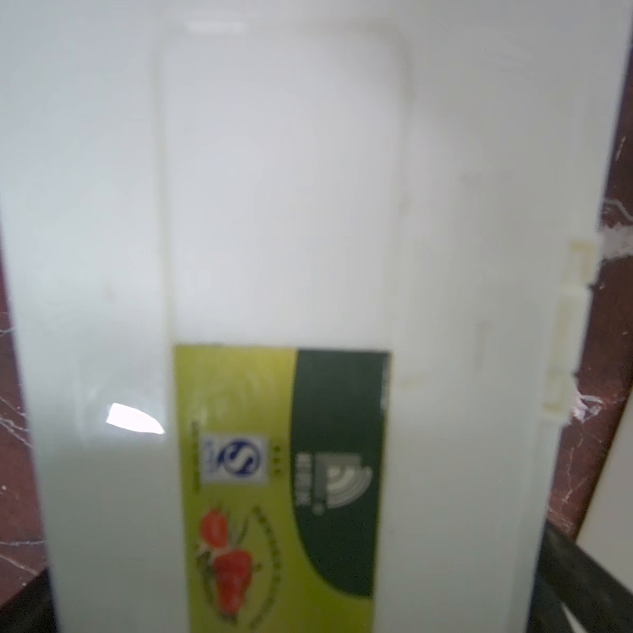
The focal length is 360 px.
The label relative to the end effector axis, up/down, as seen from the wrist camera? Answer: up: 5.1 centimetres
How far apart sideways are the gripper tips and the label, and in what direction? Answer: left: 0.6 centimetres
